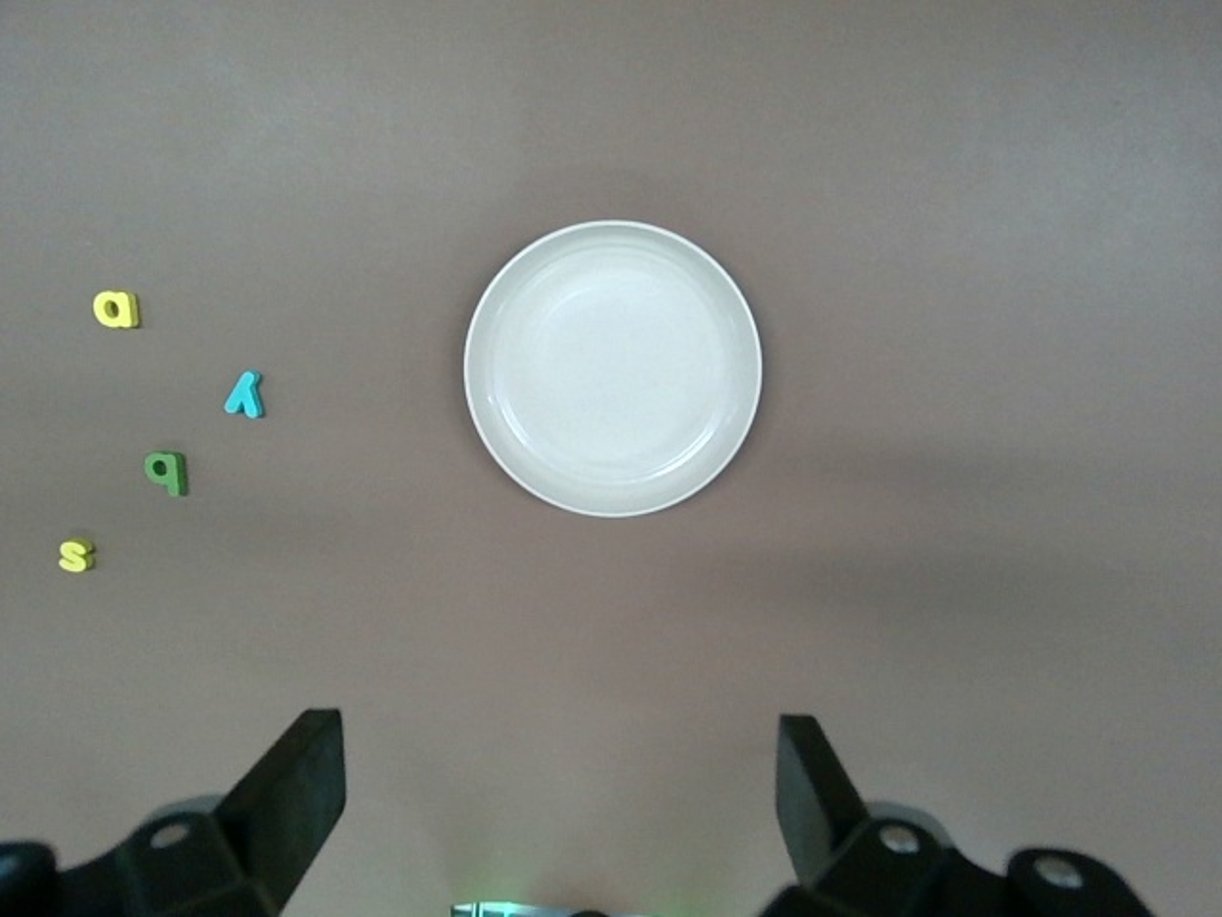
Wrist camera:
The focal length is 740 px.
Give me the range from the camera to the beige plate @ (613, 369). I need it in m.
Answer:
0.511 meters
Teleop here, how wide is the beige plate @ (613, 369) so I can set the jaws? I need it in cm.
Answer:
19.9 centimeters
